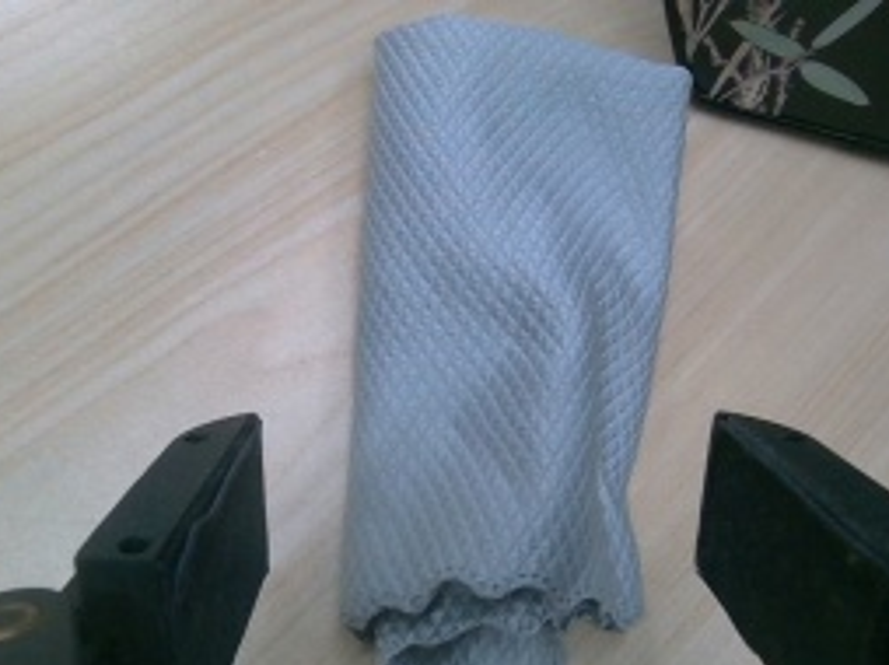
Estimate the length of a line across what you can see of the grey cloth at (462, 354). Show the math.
Real span ~ 6.0 cm
Endpoints: (363, 346), (648, 371)
Span in pixels = sqrt((648 - 363)**2 + (371 - 346)**2) = 286 px
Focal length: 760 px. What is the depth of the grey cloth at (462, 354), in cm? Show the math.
Distance from the camera = focal length * real span / span in pixels = 760 * 6.0 / 286 = 15.9 cm
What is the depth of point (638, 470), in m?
0.165
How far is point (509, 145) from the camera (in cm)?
16.6
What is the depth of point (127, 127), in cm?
17.0
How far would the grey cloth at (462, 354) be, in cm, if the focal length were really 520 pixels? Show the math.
Distance from the camera = focal length * real span / span in pixels = 520 * 6.0 / 286 = 10.9 cm
